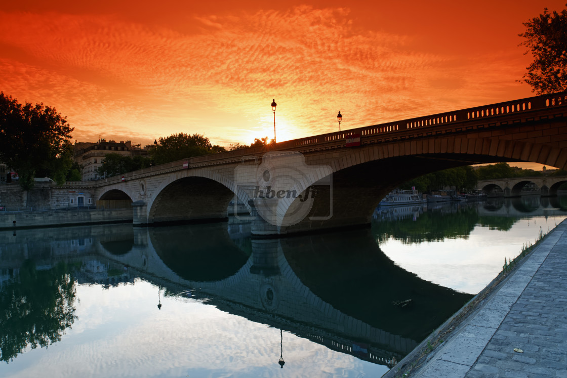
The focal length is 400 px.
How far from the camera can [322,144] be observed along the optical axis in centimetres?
2314

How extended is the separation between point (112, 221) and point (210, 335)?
42.8 m

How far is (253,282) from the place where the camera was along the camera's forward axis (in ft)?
51.7

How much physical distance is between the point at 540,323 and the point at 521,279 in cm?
293

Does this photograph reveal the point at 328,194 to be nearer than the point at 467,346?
No

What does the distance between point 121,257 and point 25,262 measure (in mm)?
4792

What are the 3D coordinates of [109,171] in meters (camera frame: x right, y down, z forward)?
(-32.73, -3.33, 74.75)

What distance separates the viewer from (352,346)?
8648 millimetres

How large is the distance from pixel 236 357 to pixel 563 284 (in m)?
6.48

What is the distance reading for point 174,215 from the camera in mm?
44188

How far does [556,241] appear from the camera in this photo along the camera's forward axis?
13258 millimetres

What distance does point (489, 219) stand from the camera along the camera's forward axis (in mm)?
38969

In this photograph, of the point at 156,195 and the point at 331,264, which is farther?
the point at 156,195

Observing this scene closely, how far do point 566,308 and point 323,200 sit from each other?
842 inches

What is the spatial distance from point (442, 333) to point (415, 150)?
13660 millimetres

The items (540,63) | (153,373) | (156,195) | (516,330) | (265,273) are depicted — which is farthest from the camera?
(156,195)

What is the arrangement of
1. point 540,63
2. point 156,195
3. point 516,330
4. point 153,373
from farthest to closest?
point 156,195 > point 540,63 > point 153,373 > point 516,330

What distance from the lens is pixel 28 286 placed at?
15805 mm

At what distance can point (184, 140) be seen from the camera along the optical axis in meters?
66.9

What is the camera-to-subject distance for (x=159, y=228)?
40.4 metres

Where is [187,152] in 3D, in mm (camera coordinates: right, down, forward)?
(-15722, -5942, 64750)

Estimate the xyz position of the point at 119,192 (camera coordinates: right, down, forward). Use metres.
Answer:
(-23.41, 0.43, 56.59)

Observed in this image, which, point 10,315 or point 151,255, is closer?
point 10,315
